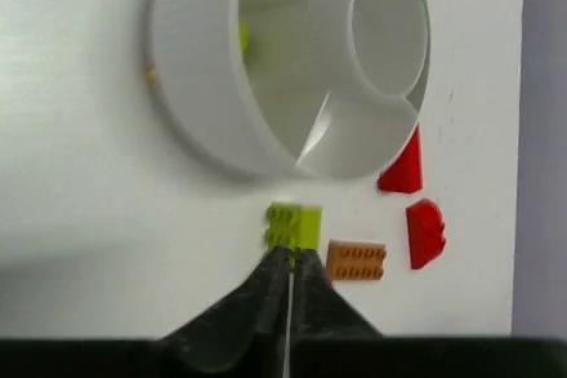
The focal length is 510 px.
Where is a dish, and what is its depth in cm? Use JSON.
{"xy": [199, 56], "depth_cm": 22.5}
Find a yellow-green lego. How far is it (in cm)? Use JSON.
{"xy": [294, 226], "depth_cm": 33.7}
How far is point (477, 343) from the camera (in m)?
0.03
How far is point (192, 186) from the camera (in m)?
0.31
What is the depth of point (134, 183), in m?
0.28
